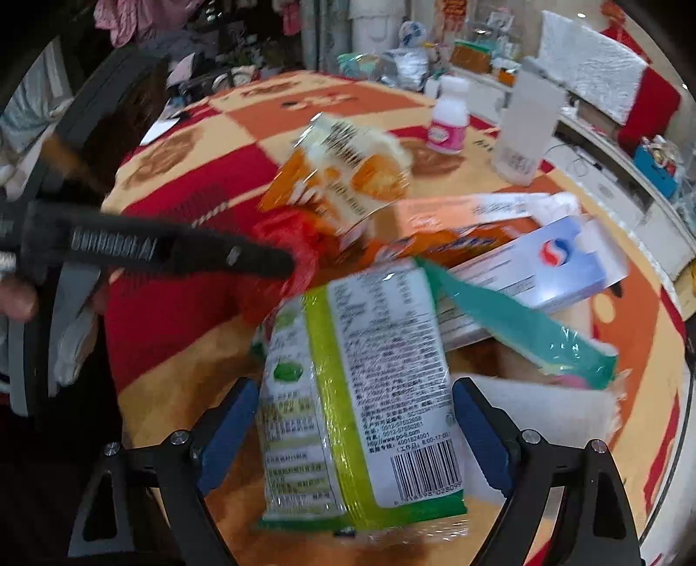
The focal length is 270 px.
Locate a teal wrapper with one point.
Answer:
[522,331]

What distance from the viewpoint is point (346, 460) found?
0.310ft

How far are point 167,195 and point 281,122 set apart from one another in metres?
0.217

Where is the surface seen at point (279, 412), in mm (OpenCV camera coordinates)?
(-30, 44, 106)

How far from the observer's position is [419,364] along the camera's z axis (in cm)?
10.6

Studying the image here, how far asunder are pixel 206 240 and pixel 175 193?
25.7 cm

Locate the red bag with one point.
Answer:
(283,244)

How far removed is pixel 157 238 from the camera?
0.069m

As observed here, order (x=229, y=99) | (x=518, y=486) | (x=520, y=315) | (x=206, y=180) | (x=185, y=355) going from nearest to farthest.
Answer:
(x=518, y=486), (x=520, y=315), (x=185, y=355), (x=206, y=180), (x=229, y=99)

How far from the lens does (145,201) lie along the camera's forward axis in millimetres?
257

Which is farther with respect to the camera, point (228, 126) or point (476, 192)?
point (228, 126)

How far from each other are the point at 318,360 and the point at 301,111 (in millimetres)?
458

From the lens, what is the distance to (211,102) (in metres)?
0.503

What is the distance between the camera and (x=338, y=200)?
0.173m

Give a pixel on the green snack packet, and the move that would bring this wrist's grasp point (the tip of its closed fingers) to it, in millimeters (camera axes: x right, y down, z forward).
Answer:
(357,392), offset (2, -3, -24)

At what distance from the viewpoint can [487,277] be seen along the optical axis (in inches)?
5.02

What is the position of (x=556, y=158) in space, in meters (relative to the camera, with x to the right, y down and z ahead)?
(1.180, -0.867, 1.014)

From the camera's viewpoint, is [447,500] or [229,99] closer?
[447,500]

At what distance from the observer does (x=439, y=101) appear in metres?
0.245

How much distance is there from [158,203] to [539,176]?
0.509 meters
